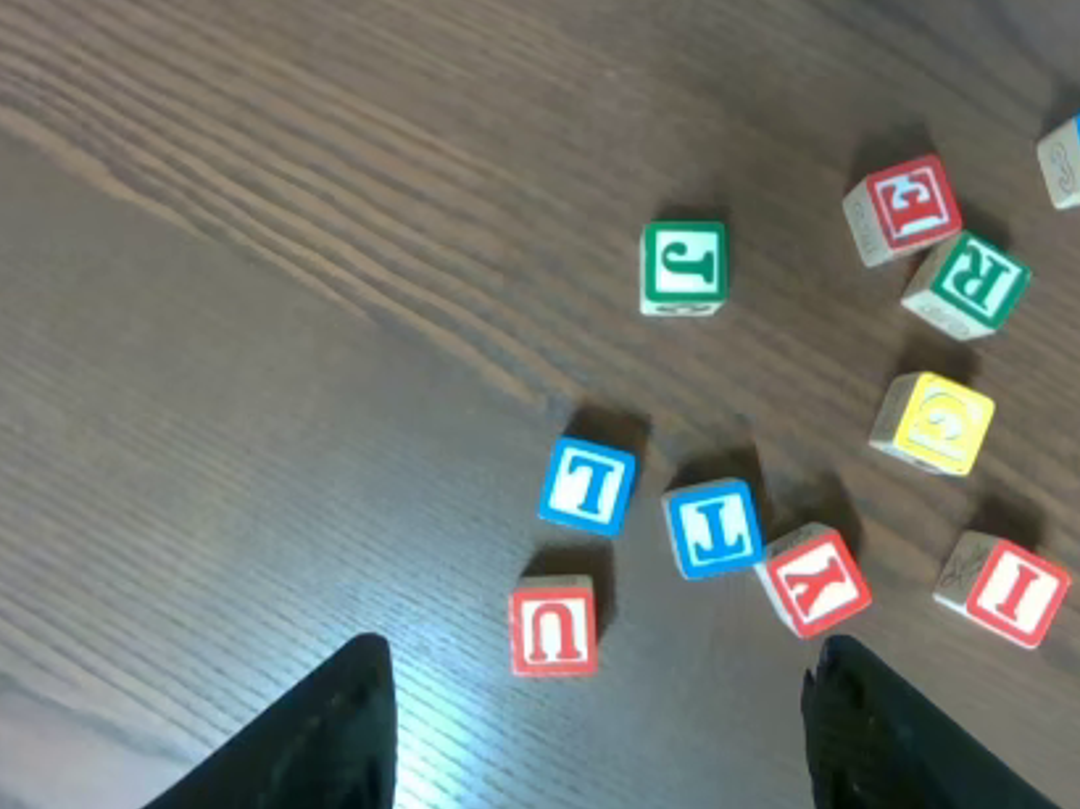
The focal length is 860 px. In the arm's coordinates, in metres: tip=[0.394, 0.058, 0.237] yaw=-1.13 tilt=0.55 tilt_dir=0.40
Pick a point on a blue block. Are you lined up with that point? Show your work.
Blue block: at (591, 473)
Spot straight below the gripper: (574, 531)
Gap right in the picture ≈ 0.006 m
Gap up in the picture ≈ 0.020 m
Picture right, in the arm's axes = (cos(yaw), sin(yaw)) = (cos(-1.13), sin(-1.13)) = (0.427, -0.904)
Picture up, in the arm's axes = (-sin(yaw), cos(yaw)) = (0.904, 0.427)
Move = gap right × picture right + gap up × picture up = 0.006 × (0.427, -0.904) + 0.020 × (0.904, 0.427) = (0.021, 0.003) m
New position = tip + move = (0.394, 0.058) + (0.021, 0.003) = (0.415, 0.061) m
Distance to move = √(0.021² + 0.003²) = 0.021 m
Lined up (within 0.02 m)? 0.021 ≥ 0.02, so no
